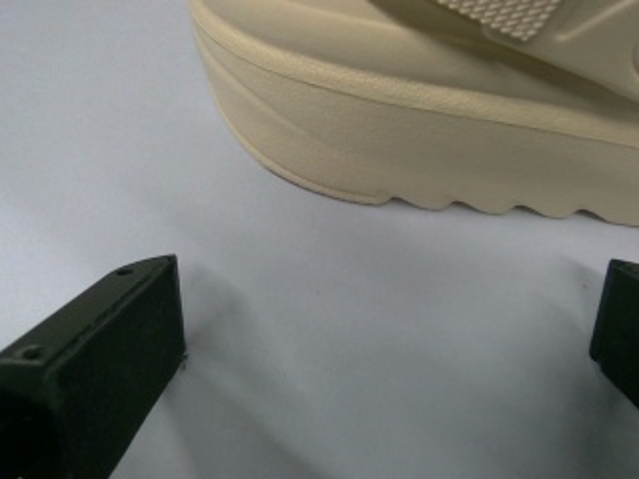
### Which is nearer to the camera, would you say: the spot at pixel [26, 74] or the spot at pixel [236, 410]?
spot at pixel [236, 410]

### Which object, the spot at pixel [248, 154] or the spot at pixel [558, 400], has more distance to the camera?
spot at pixel [248, 154]

### What is the depth value of the spot at pixel [570, 388], in cm? Leave out the unit.
8.1

### In this picture, how far from the camera is the spot at pixel [594, 218], in cm? Leave out the unit.
9.9

